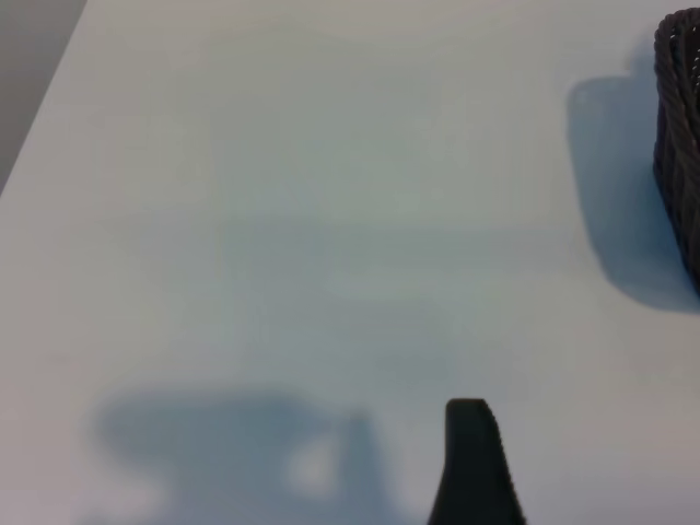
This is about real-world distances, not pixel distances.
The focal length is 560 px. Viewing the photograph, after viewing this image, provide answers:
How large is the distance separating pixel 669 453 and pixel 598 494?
42 mm

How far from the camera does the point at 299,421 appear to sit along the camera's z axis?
0.273 meters

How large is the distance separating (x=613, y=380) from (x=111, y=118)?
1.144 feet

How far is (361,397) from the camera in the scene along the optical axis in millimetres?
280

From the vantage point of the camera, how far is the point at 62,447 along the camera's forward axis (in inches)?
10.42

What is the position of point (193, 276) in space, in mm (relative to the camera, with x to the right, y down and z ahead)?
(-92, 16, 318)

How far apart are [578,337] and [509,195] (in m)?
0.099

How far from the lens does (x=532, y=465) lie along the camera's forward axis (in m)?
0.263

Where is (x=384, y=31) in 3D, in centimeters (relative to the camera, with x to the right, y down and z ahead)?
(2.2, -17.0, 44.4)

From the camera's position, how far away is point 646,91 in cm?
41.1

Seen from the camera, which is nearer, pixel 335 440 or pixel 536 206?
pixel 335 440

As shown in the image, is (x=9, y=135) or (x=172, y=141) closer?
(x=172, y=141)

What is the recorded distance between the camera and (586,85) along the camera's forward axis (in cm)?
41.1

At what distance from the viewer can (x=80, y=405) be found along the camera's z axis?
0.276m

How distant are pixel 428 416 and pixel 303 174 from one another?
0.555 feet

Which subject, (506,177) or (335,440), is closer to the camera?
(335,440)

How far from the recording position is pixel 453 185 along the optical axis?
357 mm
